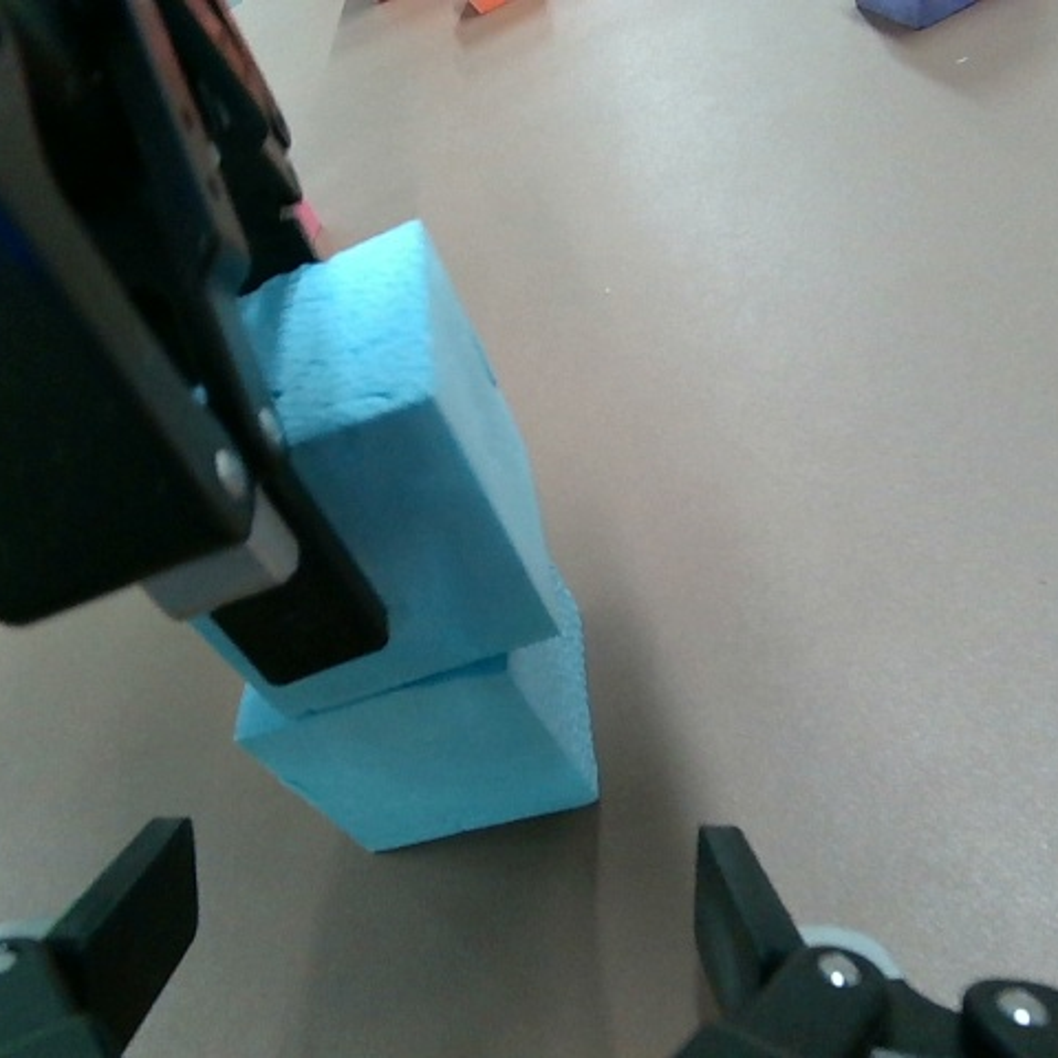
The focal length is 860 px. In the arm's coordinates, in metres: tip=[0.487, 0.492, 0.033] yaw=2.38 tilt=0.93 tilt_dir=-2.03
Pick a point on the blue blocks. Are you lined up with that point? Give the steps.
Blue blocks: pixel (406, 596)
Spot straight below the gripper: (454, 842)
Error right in the image ~ 0.011 m (measured parallel to the ground, though from here the point appears left of the landing spot)
Error up in the image ~ 0.025 m
Image right, in the arm's axes = (cos(yaw), sin(yaw)) = (cos(2.38), sin(2.38)) = (-0.724, 0.690)
Image up, in the arm's axes = (-sin(yaw), cos(yaw)) = (-0.690, -0.724)
Move = error right * image right + error up * image up = 0.011 * (-0.724, 0.690) + 0.025 * (-0.690, -0.724) = (-0.025, -0.011) m
Goal = tip + move = (0.487, 0.492) + (-0.025, -0.011) = (0.462, 0.481) m
Distance to move = sqrt((-0.025)**2 + (-0.011)**2) = 0.027 m
Lined up (within 0.02 m)? 0.027 >= 0.02, so no
